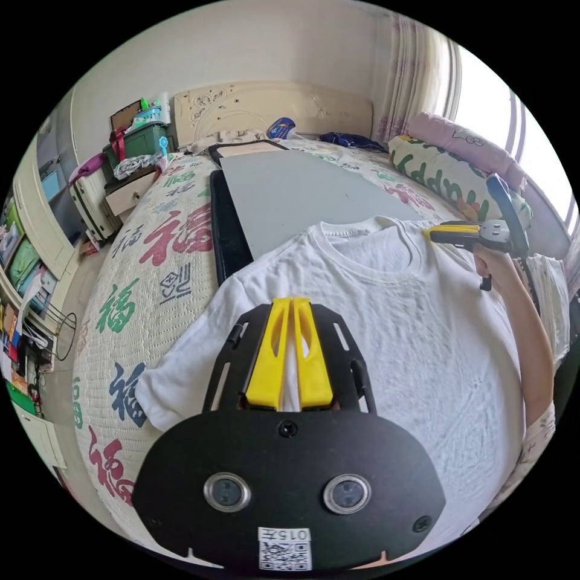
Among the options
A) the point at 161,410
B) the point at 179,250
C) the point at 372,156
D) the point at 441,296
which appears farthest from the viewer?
the point at 372,156

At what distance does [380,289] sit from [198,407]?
237mm

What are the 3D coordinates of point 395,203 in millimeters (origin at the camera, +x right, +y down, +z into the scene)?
(274, -245, 369)

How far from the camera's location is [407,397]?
0.13 metres

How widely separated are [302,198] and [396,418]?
396 mm

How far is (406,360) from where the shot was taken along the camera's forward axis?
14.9 centimetres

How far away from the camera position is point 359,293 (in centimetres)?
19.2

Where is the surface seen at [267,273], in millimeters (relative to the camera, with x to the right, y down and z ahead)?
(-31, -25, 196)

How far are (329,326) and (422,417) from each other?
0.15 m

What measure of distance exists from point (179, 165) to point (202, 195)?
2.090 feet

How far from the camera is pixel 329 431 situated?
4.3cm

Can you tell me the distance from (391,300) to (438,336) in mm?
81

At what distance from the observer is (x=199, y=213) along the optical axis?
0.31 metres

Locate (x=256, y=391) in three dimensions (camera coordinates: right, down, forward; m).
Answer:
(-0.015, 0.039, 0.062)

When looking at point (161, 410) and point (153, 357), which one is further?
point (153, 357)

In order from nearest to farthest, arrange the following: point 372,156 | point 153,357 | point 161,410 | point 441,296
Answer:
point 161,410, point 153,357, point 441,296, point 372,156

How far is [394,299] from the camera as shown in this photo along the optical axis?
0.19 m

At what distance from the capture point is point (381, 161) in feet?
2.81

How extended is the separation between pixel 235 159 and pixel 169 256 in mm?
634

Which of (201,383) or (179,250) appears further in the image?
(179,250)

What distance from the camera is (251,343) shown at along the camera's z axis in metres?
0.08

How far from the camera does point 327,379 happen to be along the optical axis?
67 millimetres

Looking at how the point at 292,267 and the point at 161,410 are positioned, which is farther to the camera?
the point at 292,267
